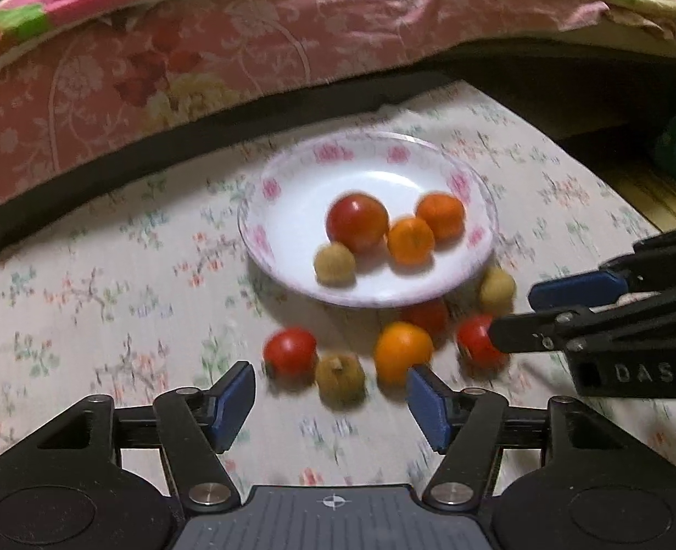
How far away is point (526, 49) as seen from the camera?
0.453 metres

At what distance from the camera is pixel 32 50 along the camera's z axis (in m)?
0.237

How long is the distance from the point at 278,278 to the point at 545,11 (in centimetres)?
49.4

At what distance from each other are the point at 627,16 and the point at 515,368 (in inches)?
26.99

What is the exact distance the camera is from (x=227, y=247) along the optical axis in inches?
11.71

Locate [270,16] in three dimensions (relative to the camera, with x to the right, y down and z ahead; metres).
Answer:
(-0.059, -0.230, 0.311)

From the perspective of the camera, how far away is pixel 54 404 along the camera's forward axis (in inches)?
8.17

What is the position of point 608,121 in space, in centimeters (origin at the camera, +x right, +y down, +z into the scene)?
(54.7, -31.0, 65.8)

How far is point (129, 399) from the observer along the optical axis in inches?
8.51

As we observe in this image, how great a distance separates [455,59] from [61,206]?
0.446m

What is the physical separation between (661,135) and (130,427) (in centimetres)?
127.4

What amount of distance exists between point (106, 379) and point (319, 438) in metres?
0.139

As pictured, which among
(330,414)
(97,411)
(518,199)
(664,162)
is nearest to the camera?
(97,411)

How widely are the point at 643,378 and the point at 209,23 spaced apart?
37.6 centimetres

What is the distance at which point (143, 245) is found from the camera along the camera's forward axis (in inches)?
11.85

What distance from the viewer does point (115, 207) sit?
329 mm

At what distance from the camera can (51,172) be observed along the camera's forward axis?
11.28 inches

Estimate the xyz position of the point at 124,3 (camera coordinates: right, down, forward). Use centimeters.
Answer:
(-17.0, -21.9, 24.4)

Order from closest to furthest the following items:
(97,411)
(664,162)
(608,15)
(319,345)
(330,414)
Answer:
(97,411) → (330,414) → (319,345) → (608,15) → (664,162)

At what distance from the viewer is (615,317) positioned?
114mm

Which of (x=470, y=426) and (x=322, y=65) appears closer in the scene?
(x=470, y=426)

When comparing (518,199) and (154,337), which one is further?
(518,199)

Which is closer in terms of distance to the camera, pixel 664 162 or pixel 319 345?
pixel 319 345
